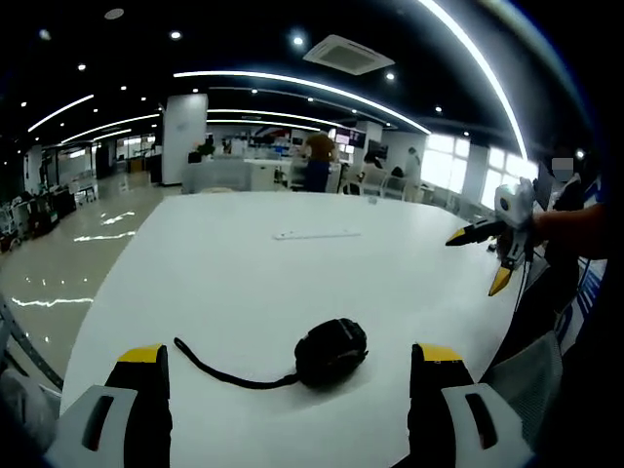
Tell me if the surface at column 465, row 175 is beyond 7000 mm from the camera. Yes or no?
no
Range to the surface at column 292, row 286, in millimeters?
approx. 406 mm
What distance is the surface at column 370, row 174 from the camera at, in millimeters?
approx. 2956 mm
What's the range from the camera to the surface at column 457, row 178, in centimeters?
approx. 386 cm
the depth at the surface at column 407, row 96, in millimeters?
approx. 3339 mm
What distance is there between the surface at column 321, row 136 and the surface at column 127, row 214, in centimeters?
approx. 359 cm
